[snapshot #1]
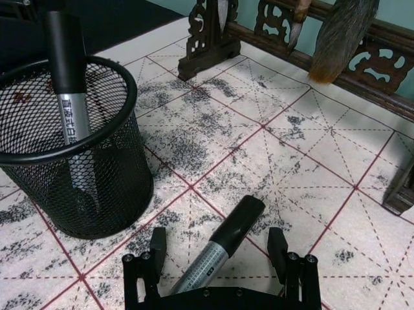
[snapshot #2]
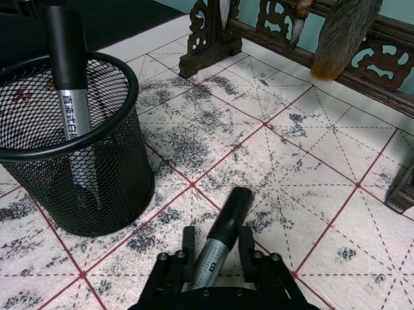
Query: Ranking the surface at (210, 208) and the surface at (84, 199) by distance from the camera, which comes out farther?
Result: The surface at (210, 208).
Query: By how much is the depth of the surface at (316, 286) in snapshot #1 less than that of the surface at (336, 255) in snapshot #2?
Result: 6.0cm.
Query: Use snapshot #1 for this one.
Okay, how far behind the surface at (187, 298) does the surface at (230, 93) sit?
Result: 19.6cm.
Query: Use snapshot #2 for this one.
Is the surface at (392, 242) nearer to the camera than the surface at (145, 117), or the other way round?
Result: The surface at (392, 242).
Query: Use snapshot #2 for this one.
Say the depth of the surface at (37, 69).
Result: 16.8cm.
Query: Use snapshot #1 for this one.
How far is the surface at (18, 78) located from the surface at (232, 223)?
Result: 17.1cm.
